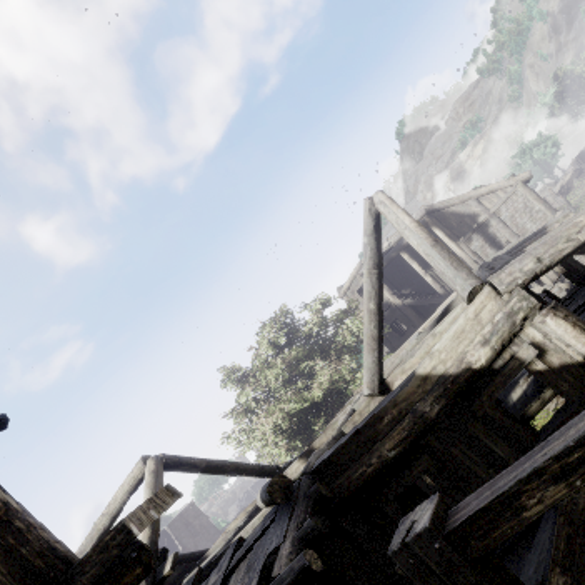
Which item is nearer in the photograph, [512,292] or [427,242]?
[512,292]

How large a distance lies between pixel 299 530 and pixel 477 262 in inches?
952

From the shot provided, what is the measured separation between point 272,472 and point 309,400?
7.08m

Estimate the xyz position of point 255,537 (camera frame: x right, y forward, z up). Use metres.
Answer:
(-0.55, 8.78, -3.99)

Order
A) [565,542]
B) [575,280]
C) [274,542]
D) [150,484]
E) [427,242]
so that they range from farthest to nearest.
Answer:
1. [575,280]
2. [150,484]
3. [427,242]
4. [274,542]
5. [565,542]

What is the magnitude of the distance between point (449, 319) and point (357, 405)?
146 inches

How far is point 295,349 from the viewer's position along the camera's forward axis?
2687 cm

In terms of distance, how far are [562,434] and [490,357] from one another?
6.02m

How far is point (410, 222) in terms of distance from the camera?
1064cm

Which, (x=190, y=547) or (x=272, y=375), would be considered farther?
(x=190, y=547)

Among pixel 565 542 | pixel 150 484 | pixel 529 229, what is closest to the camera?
pixel 565 542

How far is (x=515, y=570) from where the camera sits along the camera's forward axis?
747 cm

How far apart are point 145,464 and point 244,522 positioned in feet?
10.2

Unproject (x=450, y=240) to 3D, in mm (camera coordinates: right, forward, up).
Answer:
(9009, 29210, 2902)

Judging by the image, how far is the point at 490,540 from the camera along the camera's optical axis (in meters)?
2.37

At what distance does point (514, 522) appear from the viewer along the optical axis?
91.1 inches

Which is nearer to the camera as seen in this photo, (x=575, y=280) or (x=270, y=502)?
(x=270, y=502)

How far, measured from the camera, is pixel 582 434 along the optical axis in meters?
2.13

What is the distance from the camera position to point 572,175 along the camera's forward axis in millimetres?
75268

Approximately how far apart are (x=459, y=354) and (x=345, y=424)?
403cm

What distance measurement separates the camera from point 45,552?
336 centimetres

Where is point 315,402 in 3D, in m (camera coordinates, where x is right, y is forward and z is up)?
(1.21, 25.02, -5.17)

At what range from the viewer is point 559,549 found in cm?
226
